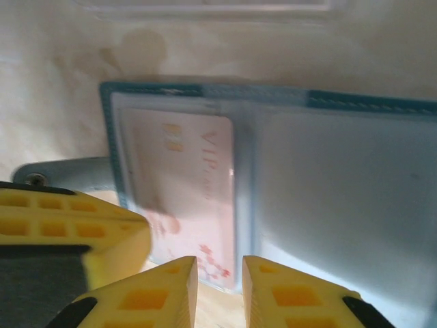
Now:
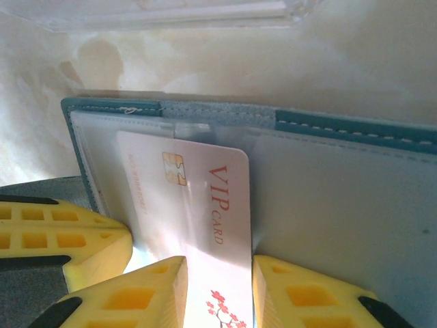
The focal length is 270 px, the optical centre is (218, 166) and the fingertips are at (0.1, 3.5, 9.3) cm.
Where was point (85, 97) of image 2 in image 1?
[123, 80]
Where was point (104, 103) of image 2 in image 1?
[145, 85]
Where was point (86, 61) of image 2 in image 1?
[128, 48]
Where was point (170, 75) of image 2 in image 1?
[212, 62]
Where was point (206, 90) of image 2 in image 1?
[245, 75]
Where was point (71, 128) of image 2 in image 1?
[105, 109]
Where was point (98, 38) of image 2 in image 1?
[145, 28]
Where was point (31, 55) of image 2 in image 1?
[68, 41]
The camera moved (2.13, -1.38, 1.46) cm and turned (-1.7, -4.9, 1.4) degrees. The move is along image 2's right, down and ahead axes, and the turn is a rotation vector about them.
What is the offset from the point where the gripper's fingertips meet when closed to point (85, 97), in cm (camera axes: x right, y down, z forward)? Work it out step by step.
Same point in image 1: (123, 80)
Lens distortion: small
With the camera's turn undone = (123, 80) rotated by (1.7, 4.9, -1.4) degrees = (145, 76)
Disparity in x = 145 - 85 = 60 px
Pixels from centre = 145 - 218 = -73 px
Depth = (focal length * move right - pixels from centre * move ahead) / disparity = (270 * 2.13 - (-73) * 1.46) / 60 = (575.1 - (-106.58)) / 60 = 681.68 / 60 = 11.4 cm
Right of the camera = (x - centre x) * depth / focal length = (85 - 218) * 11.4 / 270 = -5.6 cm
Down from the camera = (y - centre y) * depth / focal length = (97 - 166) * 11.4 / 270 = -2.9 cm
Offset = (right, down, depth) - fingertips = (-5.6, -2.9, 11.4) - (0.1, 3.5, 9.3) = (-5.7, -6.4, 2.1) cm
Would closing now pinch that exact spot? no
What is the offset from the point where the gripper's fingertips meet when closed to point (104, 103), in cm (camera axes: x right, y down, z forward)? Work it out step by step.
Same point in image 1: (145, 85)
Lens distortion: small
With the camera's turn undone = (145, 85) rotated by (1.7, 4.9, -1.4) degrees = (167, 79)
Disparity in x = 167 - 104 = 63 px
Pixels from centre = 167 - 218 = -51 px
Depth = (focal length * move right - pixels from centre * move ahead) / disparity = (270 * 2.13 - (-51) * 1.46) / 63 = (575.1 - (-74.46)) / 63 = 649.56 / 63 = 10.3 cm
Right of the camera = (x - centre x) * depth / focal length = (104 - 218) * 10.3 / 270 = -4.3 cm
Down from the camera = (y - centre y) * depth / focal length = (103 - 166) * 10.3 / 270 = -2.4 cm
Offset = (right, down, depth) - fingertips = (-4.3, -2.4, 10.3) - (0.1, 3.5, 9.3) = (-4.4, -5.9, 1.0) cm
Would closing now pinch that exact spot? no
